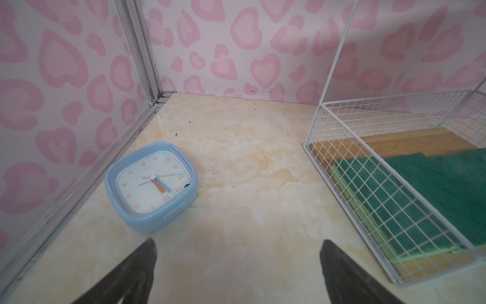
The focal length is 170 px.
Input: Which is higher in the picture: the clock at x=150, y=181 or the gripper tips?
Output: In the picture, the clock at x=150, y=181 appears higher than the gripper tips.
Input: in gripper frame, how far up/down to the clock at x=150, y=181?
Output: For the arm to point straight at the clock at x=150, y=181, its up/down shift in the end effector's frame is 3.1 cm down.
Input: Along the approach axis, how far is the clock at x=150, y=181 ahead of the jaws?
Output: Looks like 10.1 cm.
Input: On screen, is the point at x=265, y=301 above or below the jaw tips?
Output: The point at x=265, y=301 appears below the jaw tips in the image.
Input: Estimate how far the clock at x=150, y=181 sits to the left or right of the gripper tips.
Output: Roughly 10.2 cm to the left for the clock at x=150, y=181.
